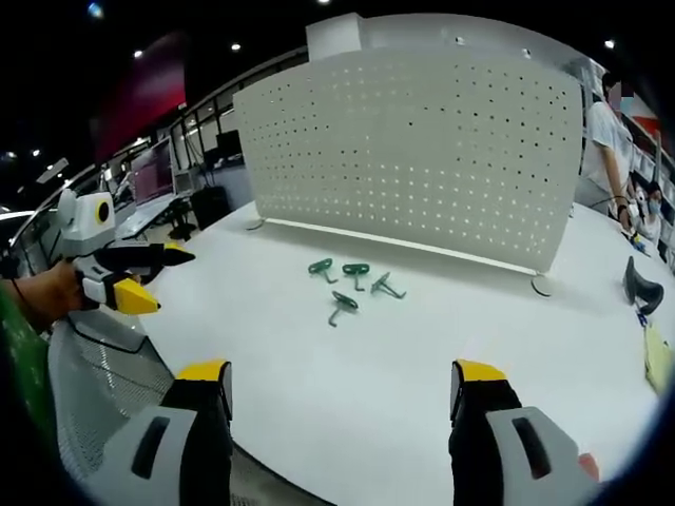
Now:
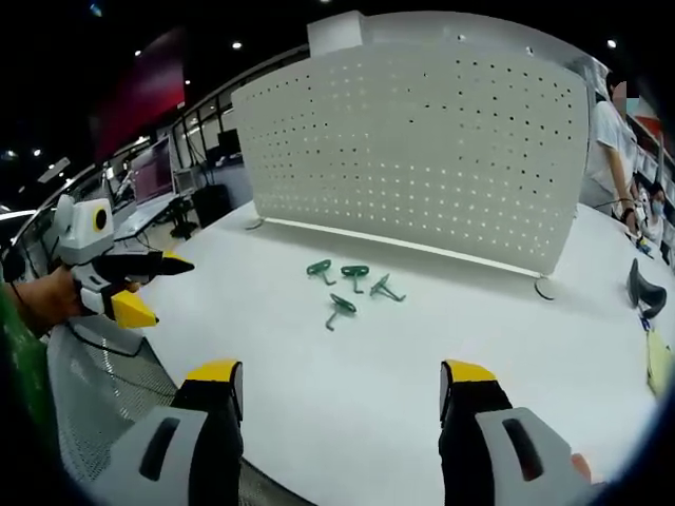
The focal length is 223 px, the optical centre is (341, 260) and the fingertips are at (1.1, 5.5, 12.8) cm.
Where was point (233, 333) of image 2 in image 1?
[234, 332]
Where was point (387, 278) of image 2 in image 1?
[388, 276]
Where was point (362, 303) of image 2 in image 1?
[364, 300]
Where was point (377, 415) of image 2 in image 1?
[380, 410]
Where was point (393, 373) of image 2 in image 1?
[396, 369]
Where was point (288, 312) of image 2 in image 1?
[290, 310]
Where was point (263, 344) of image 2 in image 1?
[264, 342]
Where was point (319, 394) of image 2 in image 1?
[322, 390]
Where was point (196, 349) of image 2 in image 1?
[196, 347]
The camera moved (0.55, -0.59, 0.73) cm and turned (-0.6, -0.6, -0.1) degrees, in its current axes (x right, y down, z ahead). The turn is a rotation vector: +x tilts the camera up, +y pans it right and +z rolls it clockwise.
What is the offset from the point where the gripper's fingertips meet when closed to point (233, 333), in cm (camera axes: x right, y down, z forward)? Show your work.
In image 1: (234, 332)
Lens distortion: too large to triangulate
Depth ≈ 28.0 cm
Right of the camera ≈ -15.4 cm
Down from the camera ≈ 10.5 cm
From the fingertips = (right, down, depth) − fingertips = (-15.4, 10.5, 28.0) − (1.1, 5.5, 12.8) = (-16.5, 5.0, 15.2) cm
Between the fingers? no
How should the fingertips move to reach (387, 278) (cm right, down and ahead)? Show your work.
In image 1: (388, 276)
Lens distortion: small
Corrected for the turn = (388, 276) rotated by (0.6, 0.6, 0.1) degrees = (390, 274)
Disparity in y = 274 − 278 = -4 px, too small to triangulate
Depth ≈ 34.6 cm
Right of the camera ≈ 7.3 cm
Down from the camera ≈ 2.9 cm
From the fingertips = (right, down, depth) − fingertips = (7.3, 2.9, 34.6) − (1.1, 5.5, 12.8) = (6.2, -2.6, 21.8) cm
Between the fingers? no
